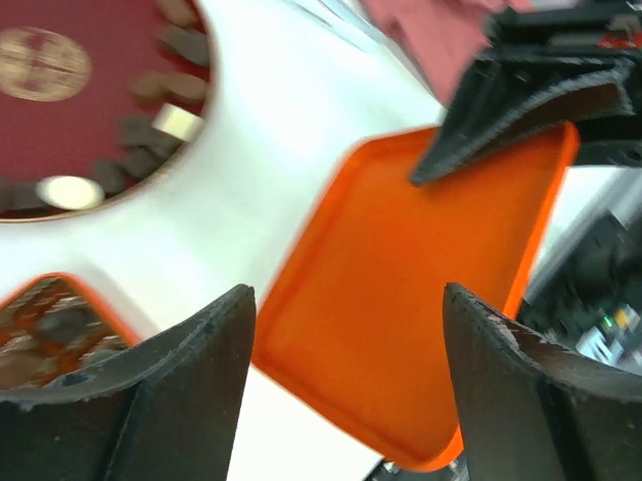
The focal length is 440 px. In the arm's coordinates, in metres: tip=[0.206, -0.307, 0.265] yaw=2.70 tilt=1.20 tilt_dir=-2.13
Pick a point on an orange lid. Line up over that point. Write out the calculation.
Orange lid: at (399, 238)
Going straight down, the gripper lands at: (287, 329)
Error right in the picture ≈ 0.055 m
Error up in the picture ≈ 0.048 m
Picture right, in the arm's axes = (cos(yaw), sin(yaw)) = (cos(2.70), sin(2.70)) = (-0.904, 0.427)
Picture up, in the arm's axes = (-sin(yaw), cos(yaw)) = (-0.427, -0.904)
Move = error right * picture right + error up * picture up = 0.055 * (-0.904, 0.427) + 0.048 * (-0.427, -0.904) = (-0.070, -0.020) m
Target = tip + move = (0.206, -0.307) + (-0.070, -0.020) = (0.136, -0.327) m
Length of the move = sqrt((-0.070)^2 + (-0.020)^2) = 0.073 m
Lined up before moving (within 0.02 m)? 0.073 >= 0.02, so no
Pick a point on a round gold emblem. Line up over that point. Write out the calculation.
Round gold emblem: at (35, 61)
Going straight down, the gripper lands at: (287, 329)
Error right in the picture ≈ -0.211 m
Error up in the picture ≈ 0.234 m
Picture right, in the arm's axes = (cos(yaw), sin(yaw)) = (cos(2.70), sin(2.70)) = (-0.904, 0.427)
Picture up, in the arm's axes = (-sin(yaw), cos(yaw)) = (-0.427, -0.904)
Move = error right * picture right + error up * picture up = -0.211 * (-0.904, 0.427) + 0.234 * (-0.427, -0.904) = (0.091, -0.302) m
Target = tip + move = (0.206, -0.307) + (0.091, -0.302) = (0.297, -0.609) m
Length of the move = sqrt(0.091^2 + (-0.302)^2) = 0.315 m
Lined up before moving (within 0.02 m)? 0.315 >= 0.02, so no
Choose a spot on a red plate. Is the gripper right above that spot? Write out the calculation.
Red plate: at (10, 124)
Going straight down, the gripper lands at: (287, 329)
Error right in the picture ≈ -0.219 m
Error up in the picture ≈ 0.172 m
Picture right, in the arm's axes = (cos(yaw), sin(yaw)) = (cos(2.70), sin(2.70)) = (-0.904, 0.427)
Picture up, in the arm's axes = (-sin(yaw), cos(yaw)) = (-0.427, -0.904)
Move = error right * picture right + error up * picture up = -0.219 * (-0.904, 0.427) + 0.172 * (-0.427, -0.904) = (0.125, -0.249) m
Target = tip + move = (0.206, -0.307) + (0.125, -0.249) = (0.331, -0.556) m
Length of the move = sqrt(0.125^2 + (-0.249)^2) = 0.279 m
Lined up (within 0.02 m)? 0.279 >= 0.02, so no
